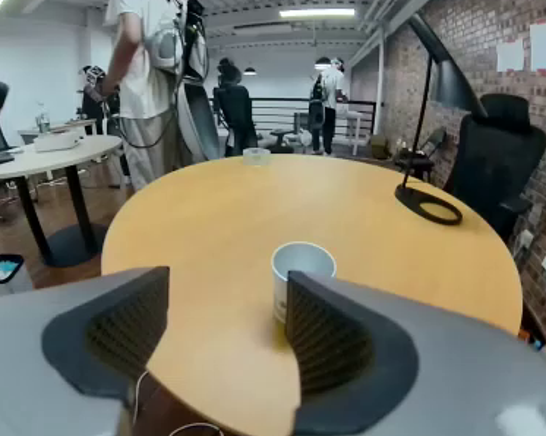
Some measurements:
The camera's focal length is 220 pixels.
**am i right that the cup seen at (293, 255) is further from camera than the surface at (403, 160)
Reply YES or NO.**
NO

**What is the Euclidean distance between the cup seen at (293, 255) and the surface at (160, 227)? Tell me briefly.**
Just about 32.2 centimetres.

**What is the distance between the camera and the surface at (270, 193)? Tell me briefly.**
Roughly 62.8 centimetres.

**Let me know the depth of the surface at (160, 227). Tell me briefly.**
It's 44.6 centimetres away.

**Of the two, the surface at (382, 259) and the surface at (234, 28), which one is farther back? Tell me briefly.**
That would be the surface at (234, 28).

**I'm checking: the surface at (104, 201) further than 100 centimetres from the camera? Reply YES or NO.**
YES

**Estimate how far from the lens the surface at (88, 271) is. Tell me briefly.**
It's roughly 112.3 centimetres from the lens.

